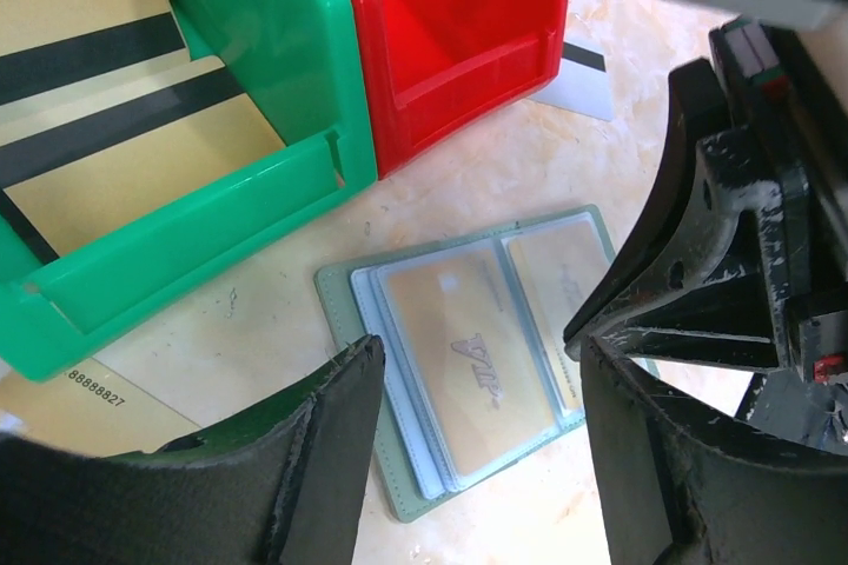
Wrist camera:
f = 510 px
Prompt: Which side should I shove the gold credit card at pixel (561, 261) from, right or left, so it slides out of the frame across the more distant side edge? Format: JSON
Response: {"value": "right"}

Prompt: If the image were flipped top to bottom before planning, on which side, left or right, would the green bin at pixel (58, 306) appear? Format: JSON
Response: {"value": "left"}

